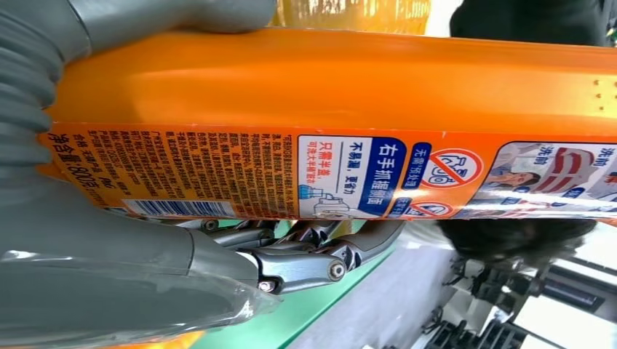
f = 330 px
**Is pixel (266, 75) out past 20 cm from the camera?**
No.

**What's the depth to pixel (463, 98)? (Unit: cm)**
8.9 cm.

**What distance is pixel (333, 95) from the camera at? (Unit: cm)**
8.7 cm.

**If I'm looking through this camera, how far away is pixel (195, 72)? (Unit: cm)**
8.4 cm.

